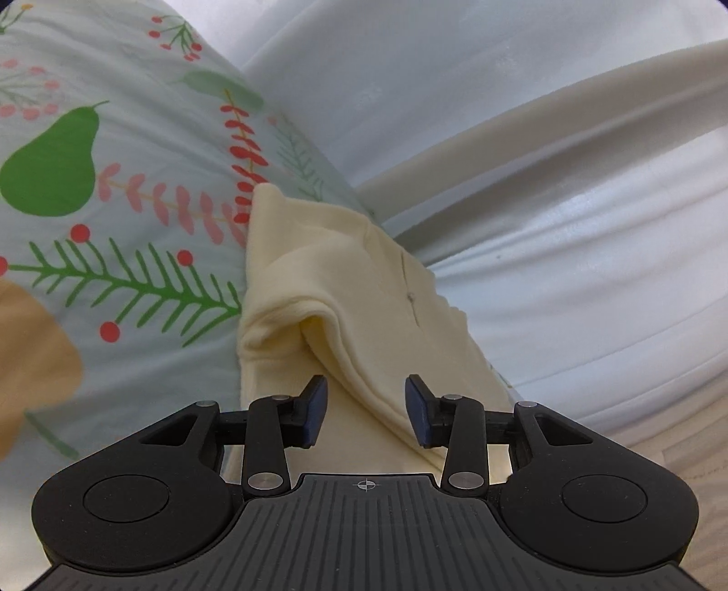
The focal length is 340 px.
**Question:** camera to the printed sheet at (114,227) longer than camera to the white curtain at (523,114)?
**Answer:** no

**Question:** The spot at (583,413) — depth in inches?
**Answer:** 23.7 in

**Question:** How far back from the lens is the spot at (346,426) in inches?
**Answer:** 7.8 in

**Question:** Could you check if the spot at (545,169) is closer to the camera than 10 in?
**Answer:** no

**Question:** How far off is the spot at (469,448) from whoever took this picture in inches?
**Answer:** 2.9 in

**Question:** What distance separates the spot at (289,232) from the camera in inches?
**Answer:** 8.7 in

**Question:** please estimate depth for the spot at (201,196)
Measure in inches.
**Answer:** 7.3 in

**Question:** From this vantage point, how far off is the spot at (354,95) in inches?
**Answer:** 11.5 in

